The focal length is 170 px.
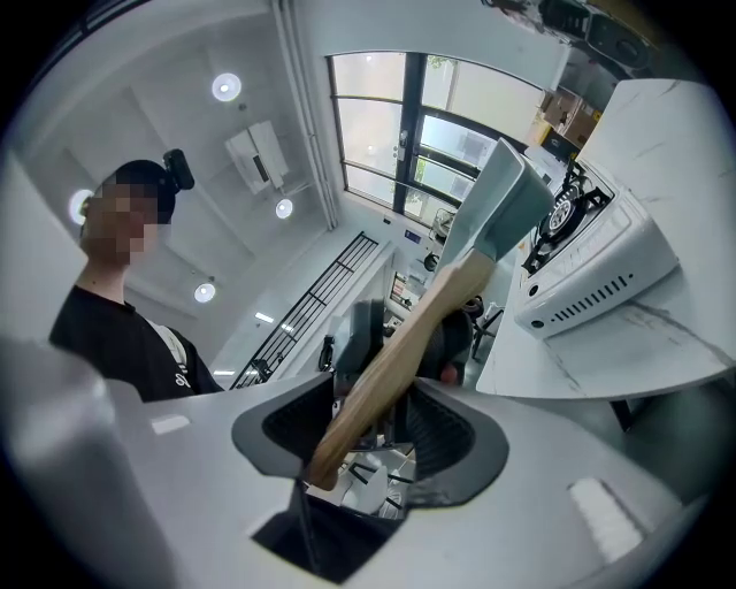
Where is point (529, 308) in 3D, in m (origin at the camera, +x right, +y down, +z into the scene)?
(0.259, 0.028, 0.223)

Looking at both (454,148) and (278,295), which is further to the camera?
(278,295)

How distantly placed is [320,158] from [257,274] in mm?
4199

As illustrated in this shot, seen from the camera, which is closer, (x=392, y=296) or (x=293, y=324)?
(x=293, y=324)

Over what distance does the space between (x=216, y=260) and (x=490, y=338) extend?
6559mm

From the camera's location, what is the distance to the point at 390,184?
398.2 centimetres

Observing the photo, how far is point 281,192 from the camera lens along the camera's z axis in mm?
4106

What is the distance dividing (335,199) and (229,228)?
3.31 metres

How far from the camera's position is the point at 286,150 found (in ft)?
12.09

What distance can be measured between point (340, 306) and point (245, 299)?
362.8 cm

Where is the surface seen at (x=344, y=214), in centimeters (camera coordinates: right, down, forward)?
(-85.8, -257.2, 548.5)

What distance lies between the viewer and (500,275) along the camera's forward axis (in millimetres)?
2359

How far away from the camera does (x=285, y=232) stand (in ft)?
18.65

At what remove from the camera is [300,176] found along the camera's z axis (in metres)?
4.57

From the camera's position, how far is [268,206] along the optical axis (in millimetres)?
4525

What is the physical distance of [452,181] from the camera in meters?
2.94

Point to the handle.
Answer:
(403,344)

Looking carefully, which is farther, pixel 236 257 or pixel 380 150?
pixel 236 257
